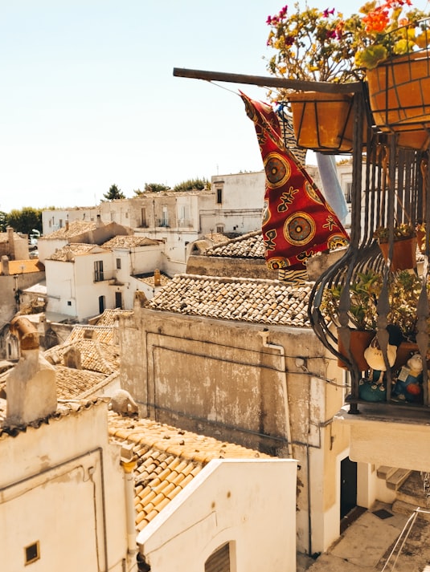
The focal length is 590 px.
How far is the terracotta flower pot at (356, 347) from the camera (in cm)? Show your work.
Edge pixels: (359, 329), (359, 371)
Actual size ≈ 24.1 cm
Size in the image = 371 − 329 = 42 px
Distance from the camera = focal length × actual size / size in the image = 590 × 24.1 / 42 = 338.5 cm
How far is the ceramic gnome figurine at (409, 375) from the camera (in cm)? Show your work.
Edge pixels: (415, 353), (412, 402)
Actual size ≈ 26.8 cm
Size in the image = √((415 − 412)² + (402 − 353)²) = 49 px
Distance from the camera = focal length × actual size / size in the image = 590 × 26.8 / 49 = 322.7 cm
